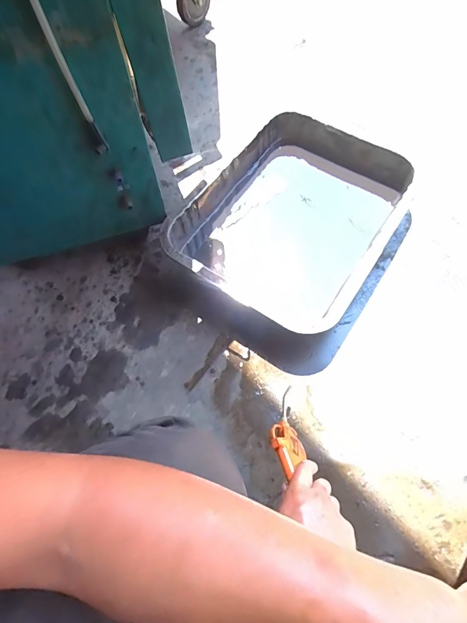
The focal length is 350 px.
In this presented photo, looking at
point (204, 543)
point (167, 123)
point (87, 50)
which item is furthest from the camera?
point (167, 123)

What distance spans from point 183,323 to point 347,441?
37.2 cm

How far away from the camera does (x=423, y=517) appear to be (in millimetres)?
553

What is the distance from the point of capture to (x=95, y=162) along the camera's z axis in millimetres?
576

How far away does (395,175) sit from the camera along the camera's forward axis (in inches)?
31.79

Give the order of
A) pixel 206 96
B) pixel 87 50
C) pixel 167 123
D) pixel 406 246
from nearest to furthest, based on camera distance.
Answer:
pixel 87 50, pixel 167 123, pixel 406 246, pixel 206 96

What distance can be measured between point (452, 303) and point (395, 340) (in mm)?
152

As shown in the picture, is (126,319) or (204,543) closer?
(204,543)

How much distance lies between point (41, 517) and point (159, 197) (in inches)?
22.50

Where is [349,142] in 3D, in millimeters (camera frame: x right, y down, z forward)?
(266, -388, 815)

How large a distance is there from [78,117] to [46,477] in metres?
0.487

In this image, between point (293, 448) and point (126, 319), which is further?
point (126, 319)

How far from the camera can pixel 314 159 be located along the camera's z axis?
2.831 ft

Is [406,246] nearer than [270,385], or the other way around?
[270,385]

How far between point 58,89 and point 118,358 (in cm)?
44.6

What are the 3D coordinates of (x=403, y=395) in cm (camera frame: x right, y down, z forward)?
(30.8, 15.1, 64.3)

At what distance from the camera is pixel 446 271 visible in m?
0.747

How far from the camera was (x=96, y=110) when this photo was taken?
0.506m

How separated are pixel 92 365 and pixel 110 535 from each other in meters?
0.528

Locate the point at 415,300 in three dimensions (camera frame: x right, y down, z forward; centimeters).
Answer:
(36.6, -2.1, 71.5)

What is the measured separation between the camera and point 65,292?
2.519 feet

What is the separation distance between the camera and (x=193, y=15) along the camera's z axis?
1.083 meters

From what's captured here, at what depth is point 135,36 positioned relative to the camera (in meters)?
0.481
